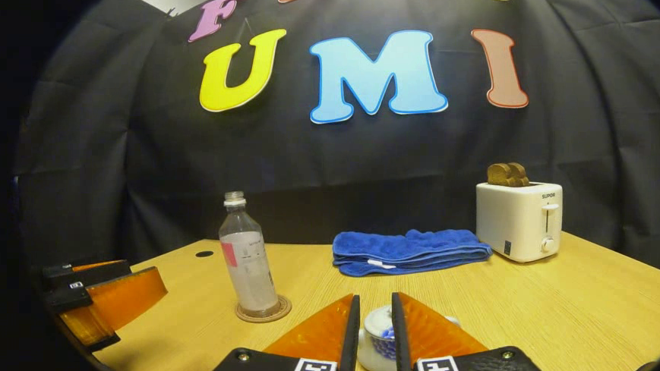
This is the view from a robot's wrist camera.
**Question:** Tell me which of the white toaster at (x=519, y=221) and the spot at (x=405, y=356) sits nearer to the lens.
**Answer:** the spot at (x=405, y=356)

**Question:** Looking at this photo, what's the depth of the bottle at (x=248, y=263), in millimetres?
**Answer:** 293 millimetres

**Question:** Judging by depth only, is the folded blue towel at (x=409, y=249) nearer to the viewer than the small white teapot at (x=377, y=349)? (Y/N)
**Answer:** N

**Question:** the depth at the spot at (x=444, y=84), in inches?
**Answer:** 22.9 inches

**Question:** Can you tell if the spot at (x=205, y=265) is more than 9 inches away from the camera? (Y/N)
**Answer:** Y

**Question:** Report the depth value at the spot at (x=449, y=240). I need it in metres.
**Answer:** 0.495 metres

